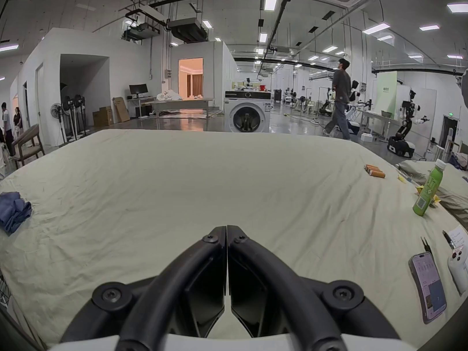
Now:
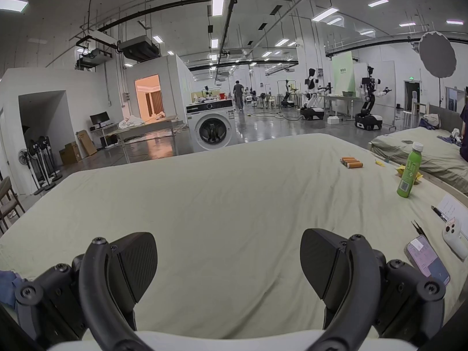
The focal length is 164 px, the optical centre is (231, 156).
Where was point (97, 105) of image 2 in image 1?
[138, 77]
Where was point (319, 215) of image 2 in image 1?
[332, 205]
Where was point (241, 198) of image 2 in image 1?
[260, 174]
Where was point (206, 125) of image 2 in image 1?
[241, 113]
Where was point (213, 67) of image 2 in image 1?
[258, 61]
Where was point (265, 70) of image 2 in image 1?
[309, 74]
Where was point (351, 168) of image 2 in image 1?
[373, 175]
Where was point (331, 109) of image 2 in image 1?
[367, 127]
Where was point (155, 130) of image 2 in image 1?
[190, 109]
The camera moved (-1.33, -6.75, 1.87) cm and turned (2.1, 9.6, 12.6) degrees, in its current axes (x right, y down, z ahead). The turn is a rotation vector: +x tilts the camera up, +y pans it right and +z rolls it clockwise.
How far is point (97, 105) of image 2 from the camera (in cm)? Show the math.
Match in image 1: (138, 77)
Lens distortion: too large to triangulate
Estimated depth ≈ 473.7 cm
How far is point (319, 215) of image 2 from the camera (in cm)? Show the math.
Match in image 1: (332, 205)
Lens distortion: too large to triangulate
Estimated depth ≈ 36.8 cm
